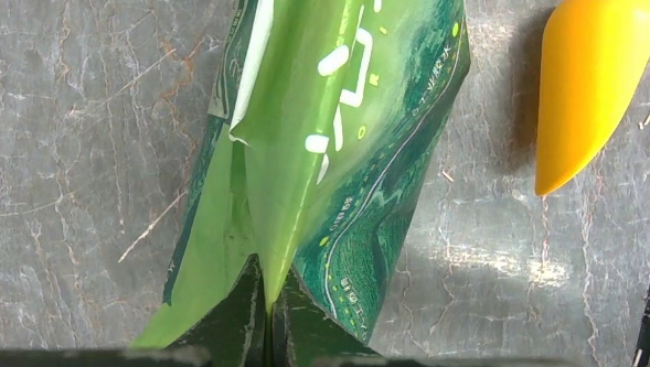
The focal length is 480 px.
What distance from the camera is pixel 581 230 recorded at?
0.998ft

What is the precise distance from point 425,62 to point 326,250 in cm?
7.4

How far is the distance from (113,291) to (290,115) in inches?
10.07

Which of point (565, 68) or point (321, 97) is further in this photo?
point (565, 68)

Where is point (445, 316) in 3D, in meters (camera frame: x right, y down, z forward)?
(0.076, 0.085, 0.309)

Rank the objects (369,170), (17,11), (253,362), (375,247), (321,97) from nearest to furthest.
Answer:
(253,362) < (321,97) < (369,170) < (375,247) < (17,11)

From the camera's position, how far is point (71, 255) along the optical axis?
0.31m

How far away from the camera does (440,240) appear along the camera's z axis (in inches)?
11.99

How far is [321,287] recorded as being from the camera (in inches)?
7.01

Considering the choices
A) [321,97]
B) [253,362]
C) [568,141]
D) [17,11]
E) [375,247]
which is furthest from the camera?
[17,11]

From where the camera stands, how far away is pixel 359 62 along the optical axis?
13.1 cm

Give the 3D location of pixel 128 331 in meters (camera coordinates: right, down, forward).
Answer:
(-0.135, 0.102, 0.310)

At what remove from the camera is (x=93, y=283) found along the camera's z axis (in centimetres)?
30.8

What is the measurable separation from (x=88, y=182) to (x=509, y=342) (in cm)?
29.2

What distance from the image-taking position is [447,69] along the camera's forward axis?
0.18 metres

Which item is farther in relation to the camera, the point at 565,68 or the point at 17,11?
the point at 17,11

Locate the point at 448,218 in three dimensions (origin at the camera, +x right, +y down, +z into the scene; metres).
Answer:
(0.075, 0.022, 0.304)

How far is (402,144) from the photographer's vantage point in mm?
180

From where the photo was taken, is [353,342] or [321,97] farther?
[321,97]

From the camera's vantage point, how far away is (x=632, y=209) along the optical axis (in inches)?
11.94

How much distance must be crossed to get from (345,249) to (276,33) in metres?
0.10

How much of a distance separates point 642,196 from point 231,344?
30.4 cm

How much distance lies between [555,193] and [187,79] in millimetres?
237
